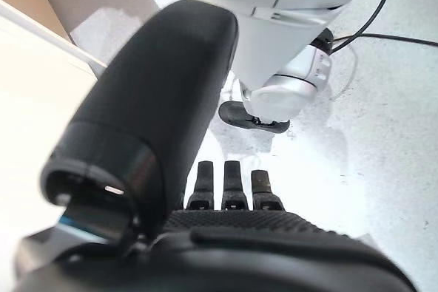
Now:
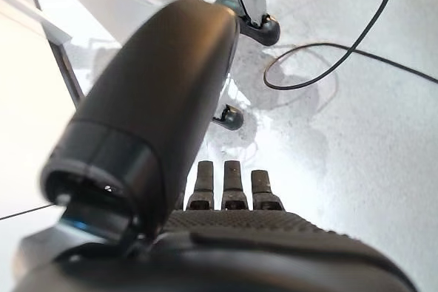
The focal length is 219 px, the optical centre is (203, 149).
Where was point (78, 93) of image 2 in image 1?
hidden
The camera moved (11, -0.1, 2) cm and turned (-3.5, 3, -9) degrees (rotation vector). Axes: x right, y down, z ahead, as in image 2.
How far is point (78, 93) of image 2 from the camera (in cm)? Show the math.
Match in image 1: hidden, so can't triangulate
Depth by eye: about 60.6 cm
